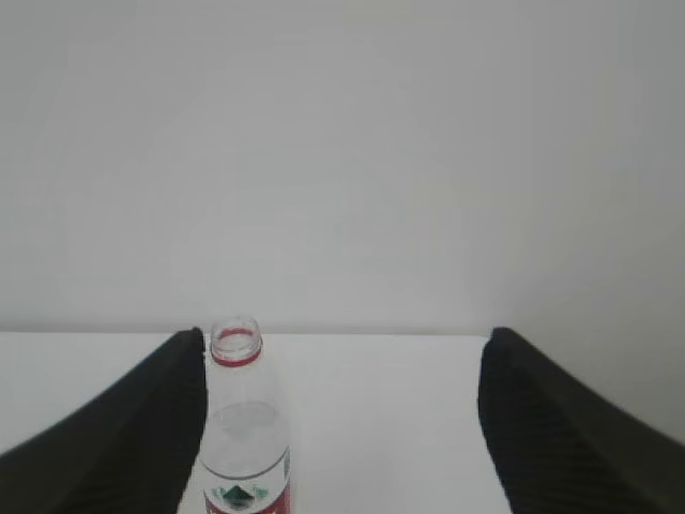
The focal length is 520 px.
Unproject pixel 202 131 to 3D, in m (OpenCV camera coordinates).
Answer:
(-0.138, -0.103, 0.510)

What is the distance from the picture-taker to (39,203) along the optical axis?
0.545 m

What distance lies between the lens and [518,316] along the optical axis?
2.114 ft

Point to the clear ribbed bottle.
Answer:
[244, 429]

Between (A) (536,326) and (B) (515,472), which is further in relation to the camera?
(A) (536,326)

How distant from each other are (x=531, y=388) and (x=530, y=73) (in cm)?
45.6

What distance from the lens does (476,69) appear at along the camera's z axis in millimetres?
486

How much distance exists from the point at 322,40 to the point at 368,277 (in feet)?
0.873

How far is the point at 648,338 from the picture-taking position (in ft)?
2.192

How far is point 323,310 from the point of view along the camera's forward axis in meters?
0.631

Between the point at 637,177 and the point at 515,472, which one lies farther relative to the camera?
the point at 637,177

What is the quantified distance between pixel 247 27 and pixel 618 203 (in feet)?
1.365

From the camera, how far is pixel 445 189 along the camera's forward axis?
550 millimetres

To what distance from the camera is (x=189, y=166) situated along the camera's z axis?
1.735ft

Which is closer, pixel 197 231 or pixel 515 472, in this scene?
pixel 515 472

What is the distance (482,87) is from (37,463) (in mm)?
489

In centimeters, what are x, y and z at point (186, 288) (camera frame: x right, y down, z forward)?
(-18.3, 5.9, 60.8)

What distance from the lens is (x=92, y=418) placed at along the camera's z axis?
3.14 inches
